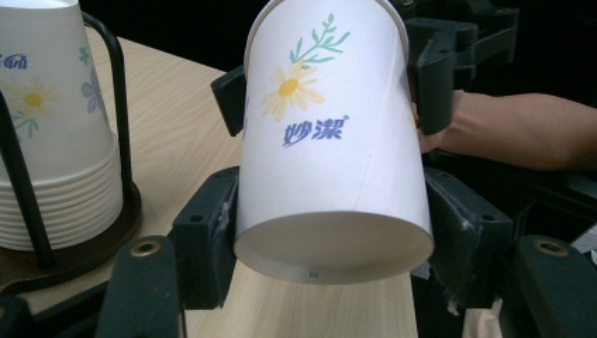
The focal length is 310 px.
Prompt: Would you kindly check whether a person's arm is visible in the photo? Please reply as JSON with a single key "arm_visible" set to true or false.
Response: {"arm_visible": true}

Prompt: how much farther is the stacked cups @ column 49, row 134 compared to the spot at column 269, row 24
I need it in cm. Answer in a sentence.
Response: Taking the spot at column 269, row 24 as the reference, the stacked cups @ column 49, row 134 is farther away by 5.0 centimetres.

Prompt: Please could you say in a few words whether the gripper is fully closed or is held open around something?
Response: Open, around a paper cup

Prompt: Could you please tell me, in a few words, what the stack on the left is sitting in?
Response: A dark cup holder

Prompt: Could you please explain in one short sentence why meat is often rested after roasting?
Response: Resting lets the juices settle back through the meat, so less is lost when it is carved.

